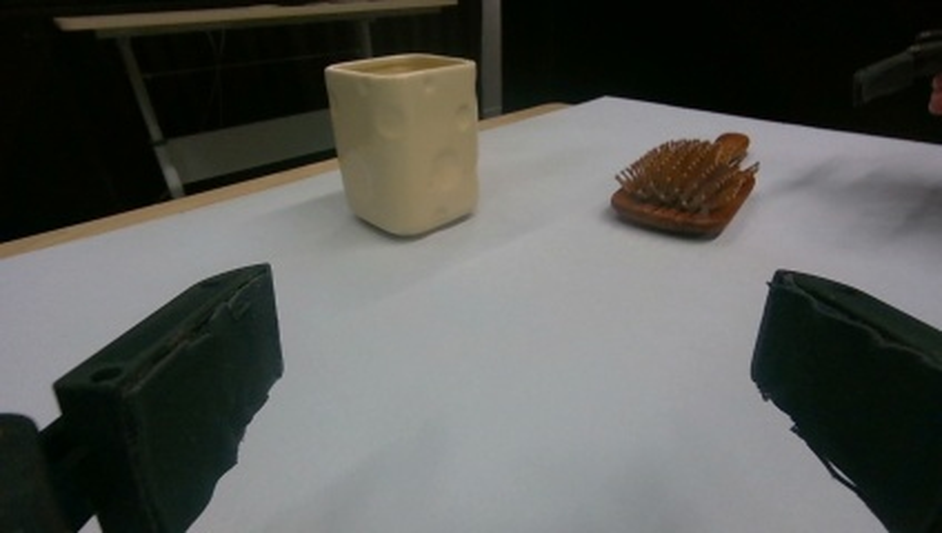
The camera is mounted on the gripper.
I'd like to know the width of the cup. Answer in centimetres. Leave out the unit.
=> 9.6
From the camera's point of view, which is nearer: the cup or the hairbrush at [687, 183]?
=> cup
